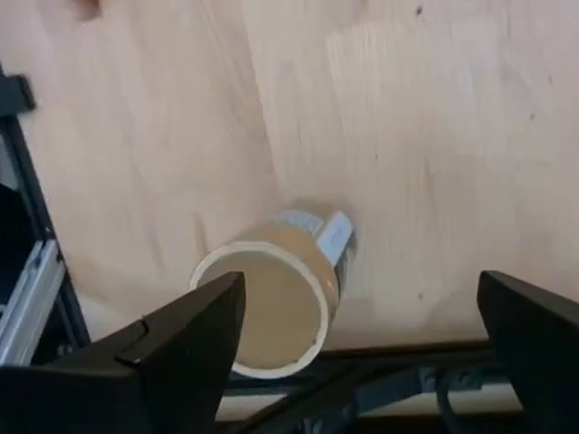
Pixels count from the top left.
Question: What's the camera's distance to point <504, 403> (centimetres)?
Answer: 23.0

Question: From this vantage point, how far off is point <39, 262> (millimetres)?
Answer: 312

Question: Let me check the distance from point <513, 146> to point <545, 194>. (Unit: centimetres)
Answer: 3.3

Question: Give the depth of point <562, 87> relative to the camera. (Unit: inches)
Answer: 7.6

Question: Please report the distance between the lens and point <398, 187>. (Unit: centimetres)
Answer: 23.0

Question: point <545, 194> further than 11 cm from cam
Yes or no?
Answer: yes

